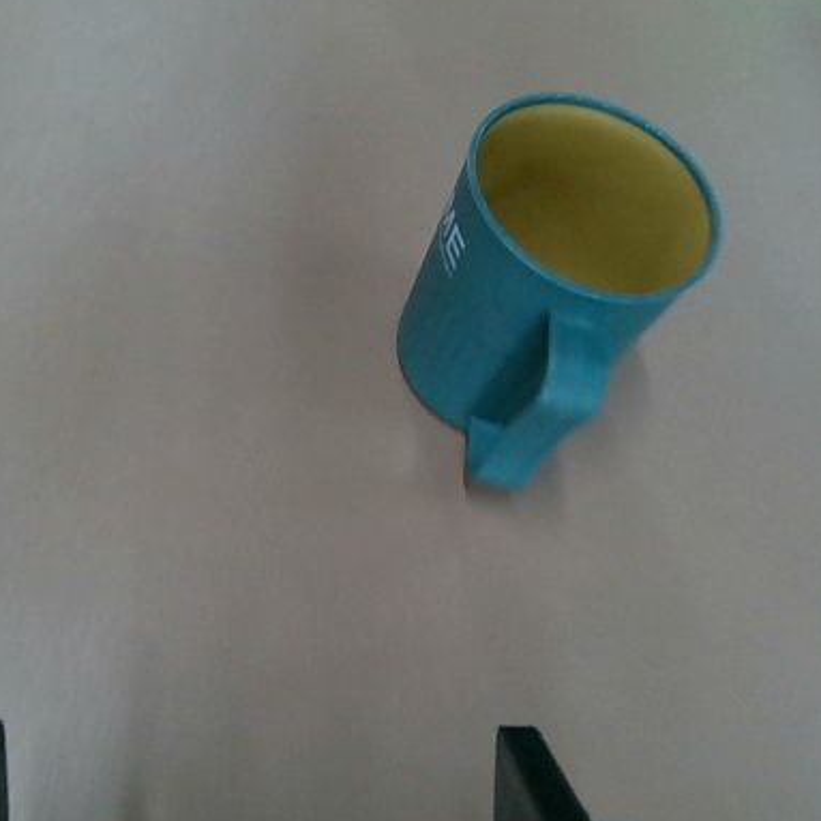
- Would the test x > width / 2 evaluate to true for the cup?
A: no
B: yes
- B
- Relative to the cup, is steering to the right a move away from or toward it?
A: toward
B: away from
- A
